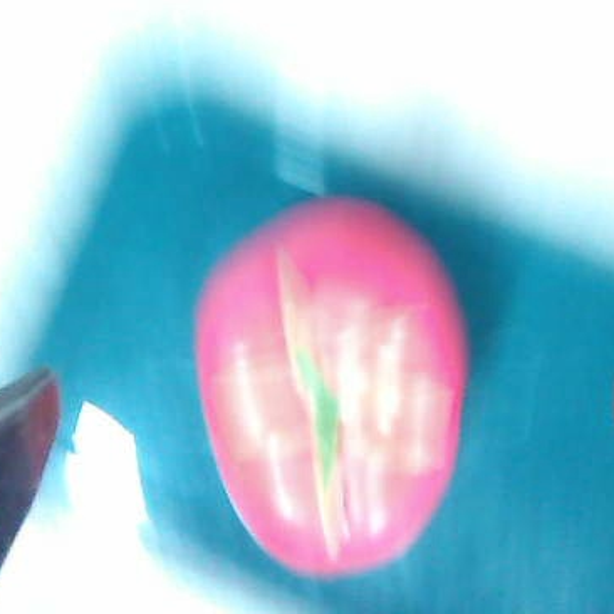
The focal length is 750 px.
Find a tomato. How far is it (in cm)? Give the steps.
Location: (334, 381)
Edge pixels: (201, 405), (467, 367)
Size in the image = sqrt((467 - 201)^2 + (405 - 367)^2) = 269 px
Real size: about 7.4 cm
Distance from the camera = focal length * real size / size in the image = 750 * 7.4 / 269 = 20.6 cm
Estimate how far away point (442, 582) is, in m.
0.251
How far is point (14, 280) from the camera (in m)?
0.260
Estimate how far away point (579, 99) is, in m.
0.254
